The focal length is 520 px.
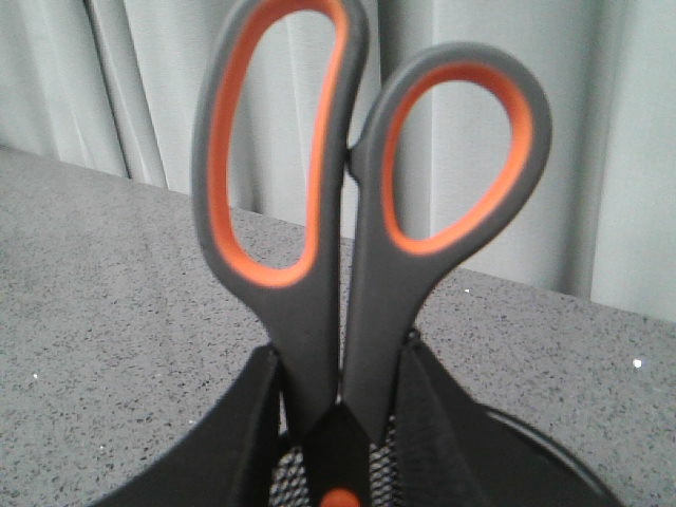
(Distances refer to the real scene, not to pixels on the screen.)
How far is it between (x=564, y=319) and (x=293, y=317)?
10.30 inches

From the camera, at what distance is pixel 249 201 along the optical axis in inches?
18.85

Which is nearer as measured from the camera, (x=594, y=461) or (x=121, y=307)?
(x=594, y=461)

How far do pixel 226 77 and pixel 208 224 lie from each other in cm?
2.6

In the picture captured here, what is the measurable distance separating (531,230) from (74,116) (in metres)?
0.465

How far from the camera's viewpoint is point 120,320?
328 millimetres

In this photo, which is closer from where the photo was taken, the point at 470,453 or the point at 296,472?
the point at 470,453

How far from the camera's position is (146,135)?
0.490 m

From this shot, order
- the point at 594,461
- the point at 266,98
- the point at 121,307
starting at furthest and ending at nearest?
the point at 266,98 > the point at 121,307 > the point at 594,461

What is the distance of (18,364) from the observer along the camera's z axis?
29.5 centimetres

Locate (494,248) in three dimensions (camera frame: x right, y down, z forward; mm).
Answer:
(109, 5, 354)

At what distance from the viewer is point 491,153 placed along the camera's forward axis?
0.318 metres

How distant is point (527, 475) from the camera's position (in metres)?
0.065

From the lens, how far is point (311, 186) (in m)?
0.097

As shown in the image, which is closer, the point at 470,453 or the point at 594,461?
the point at 470,453

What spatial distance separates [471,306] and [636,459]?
12.3cm

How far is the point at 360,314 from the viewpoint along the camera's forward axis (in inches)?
4.01

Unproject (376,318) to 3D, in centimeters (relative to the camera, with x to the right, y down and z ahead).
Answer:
(0.8, 1.5, 10.2)

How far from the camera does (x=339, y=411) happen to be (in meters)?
0.107

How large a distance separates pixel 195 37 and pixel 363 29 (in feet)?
1.213

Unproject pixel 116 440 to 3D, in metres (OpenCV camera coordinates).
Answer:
(-0.102, 0.093, 0.245)

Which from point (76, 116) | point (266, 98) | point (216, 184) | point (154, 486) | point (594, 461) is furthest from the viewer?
point (76, 116)

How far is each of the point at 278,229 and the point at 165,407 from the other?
19.7 centimetres
